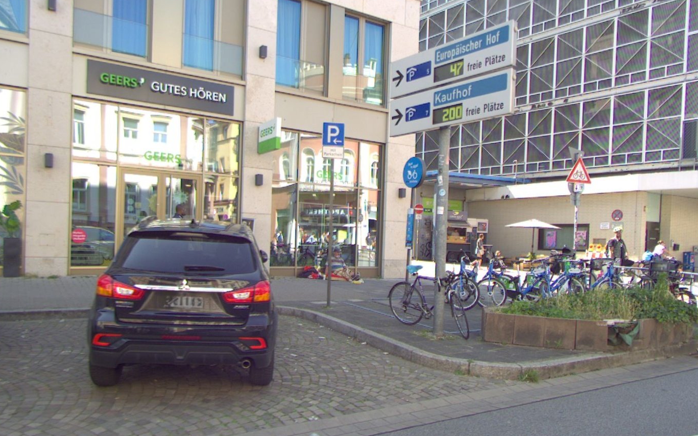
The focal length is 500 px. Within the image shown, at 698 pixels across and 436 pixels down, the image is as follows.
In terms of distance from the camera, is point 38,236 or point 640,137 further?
point 640,137

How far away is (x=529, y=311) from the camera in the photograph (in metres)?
7.20

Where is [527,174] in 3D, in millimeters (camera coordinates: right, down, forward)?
(11263, -2585, 32950)

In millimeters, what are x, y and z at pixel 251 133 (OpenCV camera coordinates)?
(-2636, -2180, 13502)

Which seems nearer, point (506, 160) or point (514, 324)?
point (514, 324)

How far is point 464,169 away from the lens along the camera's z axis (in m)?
36.3

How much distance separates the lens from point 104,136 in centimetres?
3313

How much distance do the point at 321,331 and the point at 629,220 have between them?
74.4ft

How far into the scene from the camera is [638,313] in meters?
7.56

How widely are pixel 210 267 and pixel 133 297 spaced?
70 centimetres

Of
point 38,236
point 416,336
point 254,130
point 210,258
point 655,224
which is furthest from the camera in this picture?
point 655,224

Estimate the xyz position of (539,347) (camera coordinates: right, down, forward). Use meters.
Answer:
(2.57, 1.69, 6.90)

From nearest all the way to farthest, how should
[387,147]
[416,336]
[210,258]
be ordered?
[210,258] → [416,336] → [387,147]

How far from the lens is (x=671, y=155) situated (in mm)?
27030

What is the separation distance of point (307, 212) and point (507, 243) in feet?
62.7

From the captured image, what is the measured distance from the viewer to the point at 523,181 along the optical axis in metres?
30.2

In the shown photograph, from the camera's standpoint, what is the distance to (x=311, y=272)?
14.2 m

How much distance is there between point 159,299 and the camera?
4365 mm

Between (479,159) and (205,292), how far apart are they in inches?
1309

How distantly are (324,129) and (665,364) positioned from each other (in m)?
6.28

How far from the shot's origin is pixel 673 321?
7.87m

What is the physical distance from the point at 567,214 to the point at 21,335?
27.3 metres

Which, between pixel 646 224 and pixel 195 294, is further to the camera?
pixel 646 224
